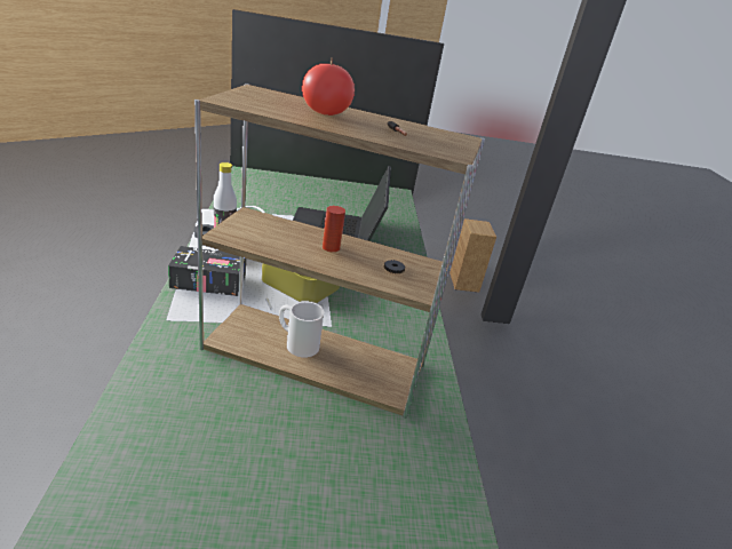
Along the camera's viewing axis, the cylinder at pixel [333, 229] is 0.953 meters out.
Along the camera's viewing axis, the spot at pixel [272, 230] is 1.017 meters out.
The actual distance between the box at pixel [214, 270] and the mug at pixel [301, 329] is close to 0.311 meters.
